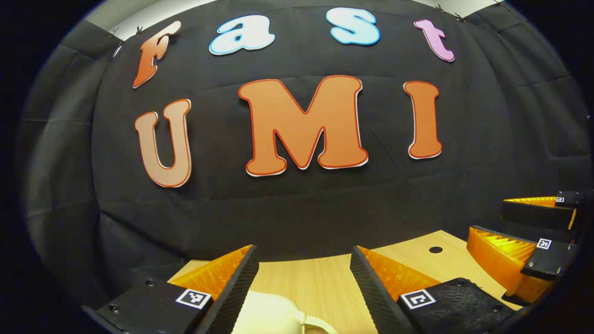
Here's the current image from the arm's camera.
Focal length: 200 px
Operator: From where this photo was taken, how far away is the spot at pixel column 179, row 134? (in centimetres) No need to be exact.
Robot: 54 centimetres
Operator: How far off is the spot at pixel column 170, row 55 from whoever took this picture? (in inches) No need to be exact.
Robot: 20 inches
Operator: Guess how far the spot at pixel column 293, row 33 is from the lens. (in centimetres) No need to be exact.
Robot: 51 centimetres
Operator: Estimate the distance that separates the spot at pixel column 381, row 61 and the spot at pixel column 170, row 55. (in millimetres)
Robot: 772 millimetres
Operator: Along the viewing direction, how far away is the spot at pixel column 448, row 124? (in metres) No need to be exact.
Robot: 0.55 metres
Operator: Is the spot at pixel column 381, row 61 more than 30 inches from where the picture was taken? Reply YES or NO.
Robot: NO
